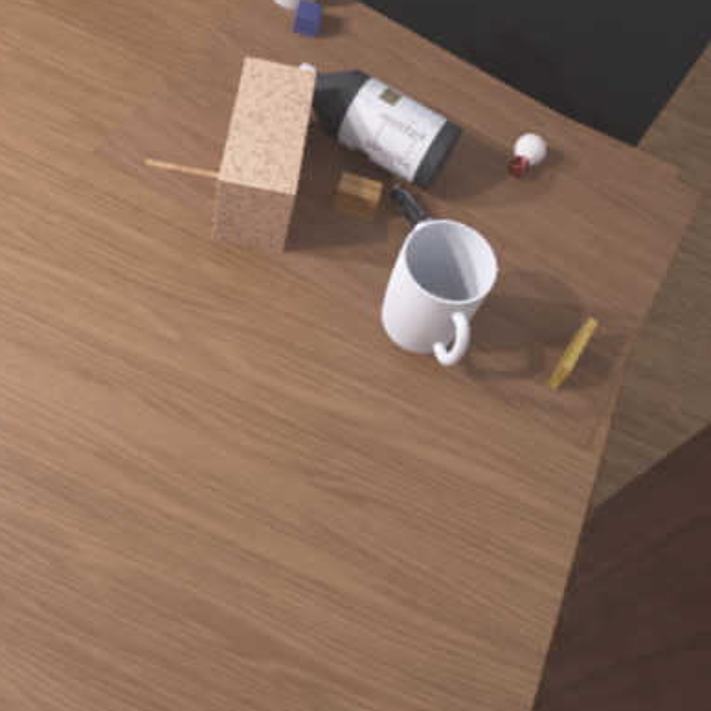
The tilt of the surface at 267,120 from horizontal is 0°.
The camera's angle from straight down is 28°.
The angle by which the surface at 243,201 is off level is 90°.
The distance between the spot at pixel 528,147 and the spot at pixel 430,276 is 18.7 cm.
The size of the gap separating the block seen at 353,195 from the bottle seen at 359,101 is 2.4 cm.
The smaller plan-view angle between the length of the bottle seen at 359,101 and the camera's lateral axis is 30°.
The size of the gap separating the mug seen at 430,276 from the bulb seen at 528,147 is 15.7 cm.
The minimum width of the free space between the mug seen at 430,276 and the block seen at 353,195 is 7.2 cm.
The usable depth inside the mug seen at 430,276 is 9.6 cm.
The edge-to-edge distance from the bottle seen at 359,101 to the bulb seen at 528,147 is 5.7 cm.
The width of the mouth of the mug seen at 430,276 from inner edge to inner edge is 7.5 cm.
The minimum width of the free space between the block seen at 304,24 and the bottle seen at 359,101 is 7.7 cm.
